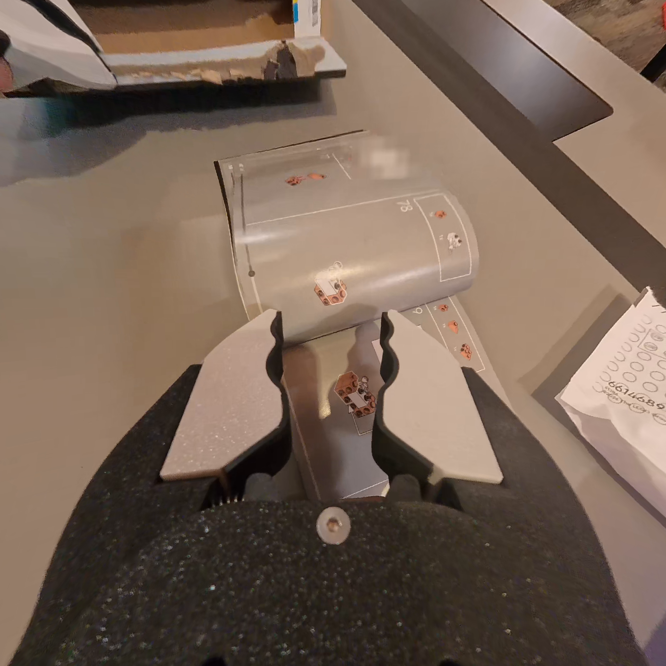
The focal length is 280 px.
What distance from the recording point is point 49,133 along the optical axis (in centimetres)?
22.1

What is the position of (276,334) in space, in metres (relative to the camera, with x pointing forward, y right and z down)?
(0.110, -0.022, 0.000)

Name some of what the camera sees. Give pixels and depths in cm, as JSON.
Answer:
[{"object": "open booklet", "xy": [342, 245], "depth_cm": 14.9}, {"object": "grey table", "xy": [108, 270], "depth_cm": 18.5}, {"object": "box", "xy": [216, 65], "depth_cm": 19.9}, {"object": "dark recessed strip", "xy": [522, 90], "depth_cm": 25.9}, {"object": "white paper bag", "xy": [620, 396], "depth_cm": 15.2}]

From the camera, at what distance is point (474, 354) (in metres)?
0.173

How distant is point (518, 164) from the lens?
22.9 centimetres

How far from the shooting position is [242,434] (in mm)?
69

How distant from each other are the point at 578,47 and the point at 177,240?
17.03 inches

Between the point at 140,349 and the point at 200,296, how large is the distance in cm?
4.7

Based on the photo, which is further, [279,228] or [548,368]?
[548,368]

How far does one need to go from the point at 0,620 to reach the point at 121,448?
156mm

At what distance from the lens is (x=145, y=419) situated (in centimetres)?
7.3

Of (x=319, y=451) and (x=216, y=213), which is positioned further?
(x=216, y=213)

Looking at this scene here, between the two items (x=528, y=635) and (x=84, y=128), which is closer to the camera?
(x=528, y=635)

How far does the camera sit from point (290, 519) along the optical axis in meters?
0.050

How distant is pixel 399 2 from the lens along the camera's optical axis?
0.298 m

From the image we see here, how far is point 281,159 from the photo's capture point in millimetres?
209

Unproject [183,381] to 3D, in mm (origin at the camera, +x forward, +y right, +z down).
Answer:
(85, -45, 15)

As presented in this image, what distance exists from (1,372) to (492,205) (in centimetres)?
33.9
